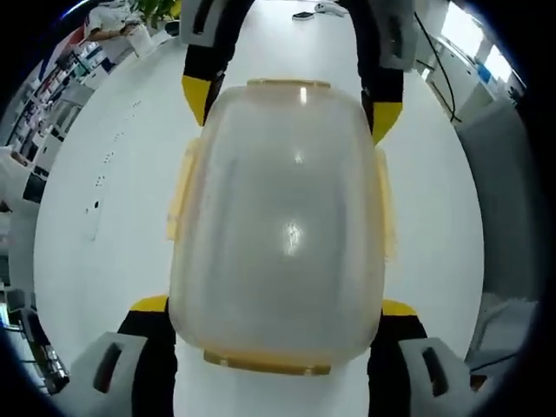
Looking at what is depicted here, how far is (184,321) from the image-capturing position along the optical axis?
0.071m

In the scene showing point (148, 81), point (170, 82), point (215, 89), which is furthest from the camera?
point (148, 81)

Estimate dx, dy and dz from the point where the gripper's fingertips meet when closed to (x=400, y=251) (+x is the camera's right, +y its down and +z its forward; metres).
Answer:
(0.122, -0.016, 0.019)

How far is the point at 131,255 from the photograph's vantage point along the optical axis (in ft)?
0.517

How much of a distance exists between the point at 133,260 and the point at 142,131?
0.629 feet

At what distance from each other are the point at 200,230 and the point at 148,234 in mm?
124

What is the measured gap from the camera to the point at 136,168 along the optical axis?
0.616ft

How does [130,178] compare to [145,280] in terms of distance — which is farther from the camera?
[130,178]

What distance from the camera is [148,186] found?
0.584 feet

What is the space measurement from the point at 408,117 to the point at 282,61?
0.219m

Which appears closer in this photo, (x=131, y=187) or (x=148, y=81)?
(x=131, y=187)

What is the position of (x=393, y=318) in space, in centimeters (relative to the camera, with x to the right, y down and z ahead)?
(5.8, 5.1, 6.6)

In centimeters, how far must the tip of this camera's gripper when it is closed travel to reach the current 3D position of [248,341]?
5.7

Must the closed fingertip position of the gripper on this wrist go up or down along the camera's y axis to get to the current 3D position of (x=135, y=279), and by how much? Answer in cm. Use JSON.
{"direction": "down", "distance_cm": 2.1}

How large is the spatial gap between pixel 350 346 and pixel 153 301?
0.105 metres

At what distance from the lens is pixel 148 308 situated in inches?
2.74

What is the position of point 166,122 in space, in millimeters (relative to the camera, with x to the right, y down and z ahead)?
(-154, -131, 204)

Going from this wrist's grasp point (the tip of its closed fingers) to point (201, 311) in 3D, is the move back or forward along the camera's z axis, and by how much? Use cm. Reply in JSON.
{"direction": "back", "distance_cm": 5.1}

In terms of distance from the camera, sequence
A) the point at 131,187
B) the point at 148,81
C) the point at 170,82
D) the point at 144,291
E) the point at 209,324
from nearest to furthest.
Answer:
the point at 209,324
the point at 144,291
the point at 131,187
the point at 170,82
the point at 148,81

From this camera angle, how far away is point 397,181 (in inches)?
6.35

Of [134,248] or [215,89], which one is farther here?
[134,248]

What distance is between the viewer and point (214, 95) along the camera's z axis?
0.096 m

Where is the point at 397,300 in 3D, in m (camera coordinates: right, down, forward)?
(0.115, 0.080, 0.131)

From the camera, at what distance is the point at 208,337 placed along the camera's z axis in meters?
0.068

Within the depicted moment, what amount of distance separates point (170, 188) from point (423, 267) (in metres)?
0.278

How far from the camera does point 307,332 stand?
0.070 m

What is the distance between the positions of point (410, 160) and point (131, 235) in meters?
0.338
